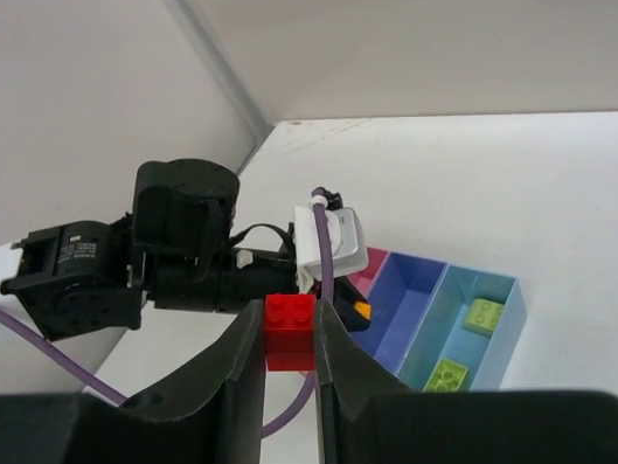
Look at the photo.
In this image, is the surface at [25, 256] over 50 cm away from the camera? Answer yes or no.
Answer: no
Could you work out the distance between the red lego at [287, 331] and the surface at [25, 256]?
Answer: Just about 29.1 cm.
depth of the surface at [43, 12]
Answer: Roughly 73.8 cm.
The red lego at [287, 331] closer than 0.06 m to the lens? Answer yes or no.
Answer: no
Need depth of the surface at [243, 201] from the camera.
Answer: Somewhere near 89.9 cm.
